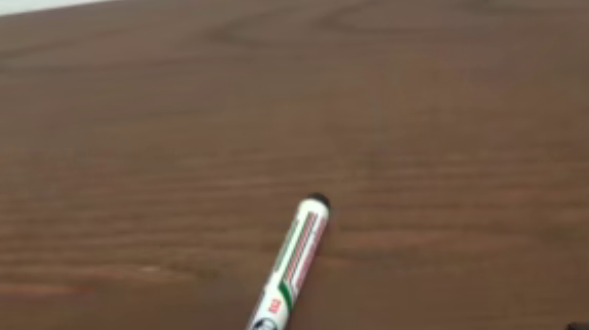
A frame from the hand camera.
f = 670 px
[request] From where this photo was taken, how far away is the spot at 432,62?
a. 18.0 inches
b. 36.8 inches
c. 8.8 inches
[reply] a
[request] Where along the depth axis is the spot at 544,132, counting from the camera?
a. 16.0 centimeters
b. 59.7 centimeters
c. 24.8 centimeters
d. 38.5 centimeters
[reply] d
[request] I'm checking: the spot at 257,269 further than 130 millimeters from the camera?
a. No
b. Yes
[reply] b
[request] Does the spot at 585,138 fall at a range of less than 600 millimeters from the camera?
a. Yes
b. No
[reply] a
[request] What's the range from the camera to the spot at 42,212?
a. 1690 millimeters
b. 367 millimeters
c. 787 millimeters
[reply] b
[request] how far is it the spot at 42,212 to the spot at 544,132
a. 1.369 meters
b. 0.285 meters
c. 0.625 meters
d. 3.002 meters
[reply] b
